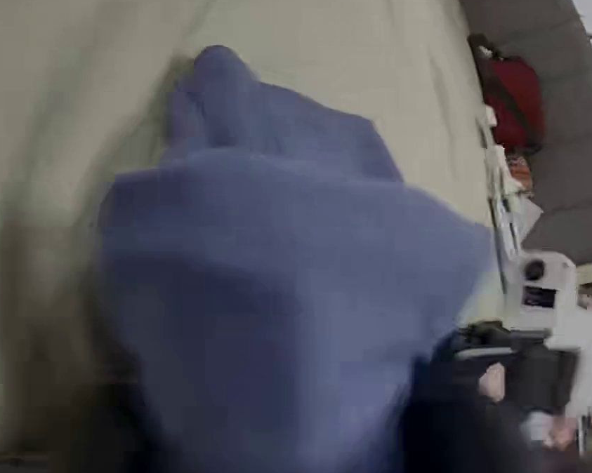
Input: How far into the scene is point (73,52), counting from the camera? Answer in a sentence.
Output: It's roughly 7.7 centimeters from the lens.
Input: What distance separates point (567,53) from the camera? Tell me briefly.
Output: About 83.4 centimeters from the camera.
Input: What's the distance to point (564,100) from the camera position? Answer in a sentence.
Output: The depth is 85.6 centimeters.
Input: Depth reading at point (309,49)? Answer in a sentence.
Output: I'd estimate 17.2 centimeters.
Input: Quick check: how far is point (309,49) from point (30,15)? Tell me briefly.
Output: About 13.0 centimeters.
Input: hey which is further back, point (475,14) or point (478,95)
Answer in a sentence.
Output: The farther one is point (475,14).
Input: Measure how far point (567,53) and point (475,14) are from each other. Answer in a sentence.
Output: That's roughly 29.4 centimeters.
